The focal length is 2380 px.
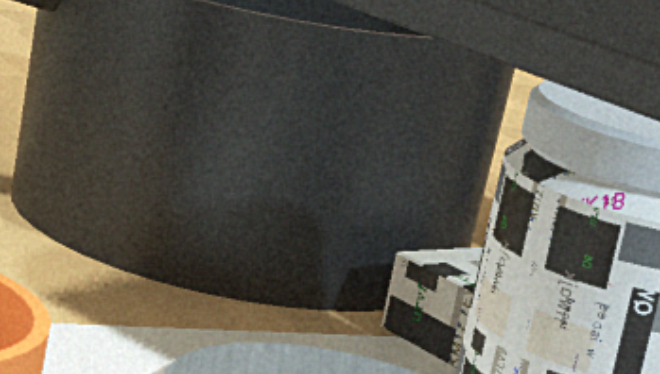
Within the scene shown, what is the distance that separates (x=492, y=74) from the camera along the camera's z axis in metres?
0.80

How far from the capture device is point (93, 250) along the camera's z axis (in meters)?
0.79

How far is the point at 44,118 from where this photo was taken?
0.80 m

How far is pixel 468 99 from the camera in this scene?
78.9cm

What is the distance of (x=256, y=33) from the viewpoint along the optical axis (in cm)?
75.1

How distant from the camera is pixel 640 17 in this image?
1.638 ft

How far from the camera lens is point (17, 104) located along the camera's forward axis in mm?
967
